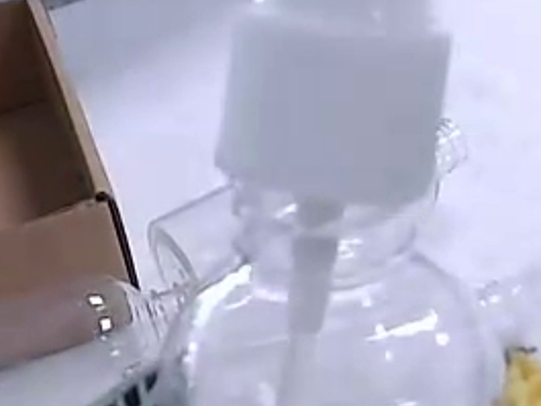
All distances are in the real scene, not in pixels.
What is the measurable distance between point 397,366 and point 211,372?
22mm

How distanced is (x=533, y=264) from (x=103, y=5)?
0.32 metres

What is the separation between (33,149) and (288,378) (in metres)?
0.33

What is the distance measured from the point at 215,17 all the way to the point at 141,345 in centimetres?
24.0

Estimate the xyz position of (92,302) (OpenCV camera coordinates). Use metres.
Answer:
(-0.061, 0.034, 0.318)

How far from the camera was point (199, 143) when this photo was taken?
40.2cm

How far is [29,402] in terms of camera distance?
29.6 centimetres

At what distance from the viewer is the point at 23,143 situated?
1.380ft

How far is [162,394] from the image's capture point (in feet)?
0.37

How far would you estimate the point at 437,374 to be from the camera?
107 millimetres

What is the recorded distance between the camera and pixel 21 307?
1.027ft

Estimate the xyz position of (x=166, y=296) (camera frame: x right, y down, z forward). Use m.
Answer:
(-0.037, 0.033, 0.326)

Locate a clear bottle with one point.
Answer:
(339, 321)

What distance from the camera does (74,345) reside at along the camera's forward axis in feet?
1.03

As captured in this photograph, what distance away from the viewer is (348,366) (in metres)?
0.10
